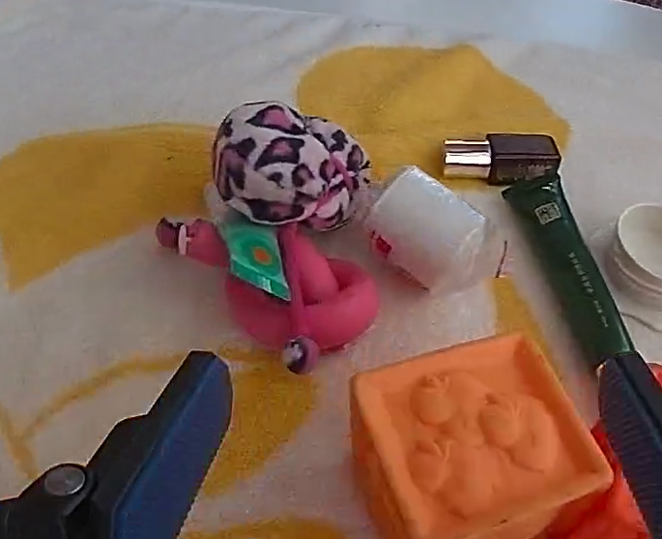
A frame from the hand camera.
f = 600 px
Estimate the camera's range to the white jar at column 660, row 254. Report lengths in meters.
Approx. 0.240 m.
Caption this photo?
An open gripper reaches over a patterned cloth scattered with toys and toiletries.
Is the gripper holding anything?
No, its jaws are open and nothing is held between them.
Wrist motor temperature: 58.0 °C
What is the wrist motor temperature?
58.0 °C
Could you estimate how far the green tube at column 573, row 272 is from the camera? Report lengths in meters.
Approx. 0.228 m.
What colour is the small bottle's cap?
Shiny silver
